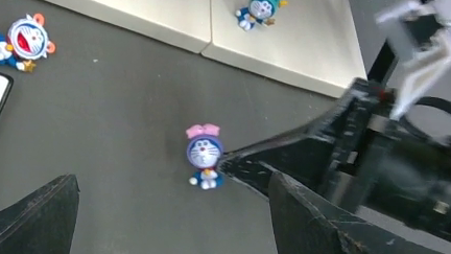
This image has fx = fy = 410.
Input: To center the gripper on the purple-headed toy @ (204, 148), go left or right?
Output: The purple-headed toy @ (204, 148)? right.
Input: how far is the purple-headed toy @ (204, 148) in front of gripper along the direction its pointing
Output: Something like 11.4 centimeters.
